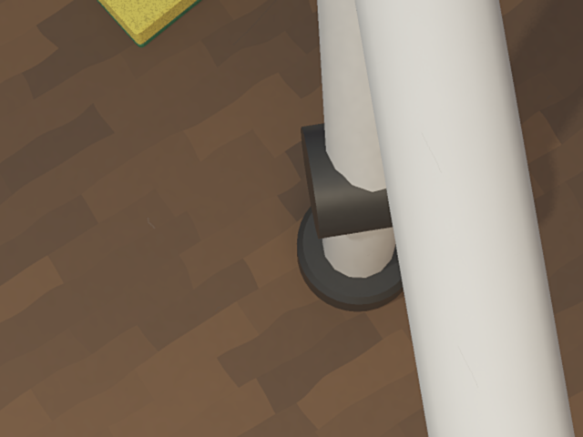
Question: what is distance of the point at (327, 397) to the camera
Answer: 913 millimetres.

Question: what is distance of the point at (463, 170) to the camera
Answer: 434 millimetres.

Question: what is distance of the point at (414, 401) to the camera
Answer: 912 millimetres.

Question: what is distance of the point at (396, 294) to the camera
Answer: 910 millimetres.

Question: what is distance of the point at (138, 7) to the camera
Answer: 951 millimetres.

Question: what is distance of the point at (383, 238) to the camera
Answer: 801 millimetres.

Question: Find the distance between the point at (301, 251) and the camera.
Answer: 903 millimetres.

